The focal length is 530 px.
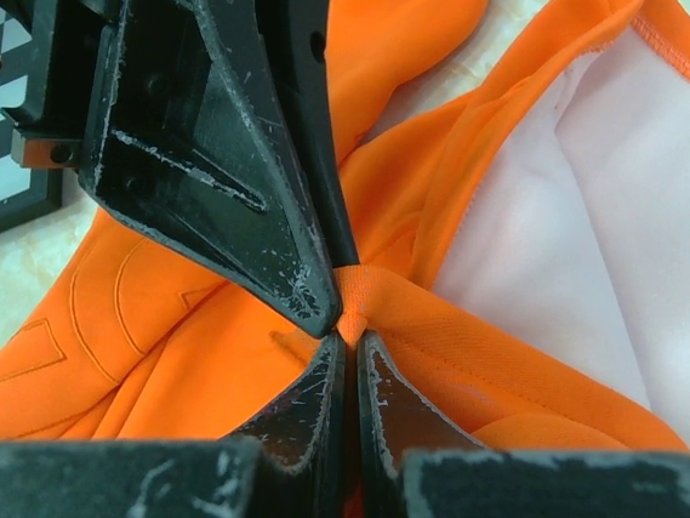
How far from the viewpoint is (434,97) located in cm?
29.1

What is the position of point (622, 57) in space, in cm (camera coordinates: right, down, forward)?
(14.2, -10.3, 26.2)

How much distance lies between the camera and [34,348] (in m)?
0.252

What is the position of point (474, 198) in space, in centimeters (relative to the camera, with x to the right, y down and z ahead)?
(5.0, -2.3, 20.2)

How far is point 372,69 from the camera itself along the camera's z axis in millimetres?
282

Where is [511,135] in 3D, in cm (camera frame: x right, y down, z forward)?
(6.6, -4.9, 20.7)

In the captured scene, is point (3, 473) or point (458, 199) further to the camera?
point (458, 199)

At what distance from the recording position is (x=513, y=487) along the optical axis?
0.102 ft

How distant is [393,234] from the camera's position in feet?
0.823

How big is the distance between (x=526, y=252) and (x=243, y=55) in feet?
0.403

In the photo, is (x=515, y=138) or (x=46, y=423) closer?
(x=515, y=138)

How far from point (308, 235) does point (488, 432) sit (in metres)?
0.070

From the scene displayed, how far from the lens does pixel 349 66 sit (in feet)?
0.951

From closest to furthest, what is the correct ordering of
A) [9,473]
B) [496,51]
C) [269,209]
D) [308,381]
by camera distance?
[9,473]
[308,381]
[269,209]
[496,51]

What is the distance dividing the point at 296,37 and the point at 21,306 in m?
0.276

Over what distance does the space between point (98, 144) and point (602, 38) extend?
0.630 feet

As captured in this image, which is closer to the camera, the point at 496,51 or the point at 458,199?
the point at 458,199

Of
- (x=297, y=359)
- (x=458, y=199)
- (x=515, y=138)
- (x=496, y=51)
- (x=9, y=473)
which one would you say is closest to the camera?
(x=9, y=473)

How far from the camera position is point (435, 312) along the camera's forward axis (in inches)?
5.73

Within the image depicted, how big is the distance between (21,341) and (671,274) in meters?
0.298

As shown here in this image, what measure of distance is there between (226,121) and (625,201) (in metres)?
0.186

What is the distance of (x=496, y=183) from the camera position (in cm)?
20.2

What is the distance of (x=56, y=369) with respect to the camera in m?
0.253
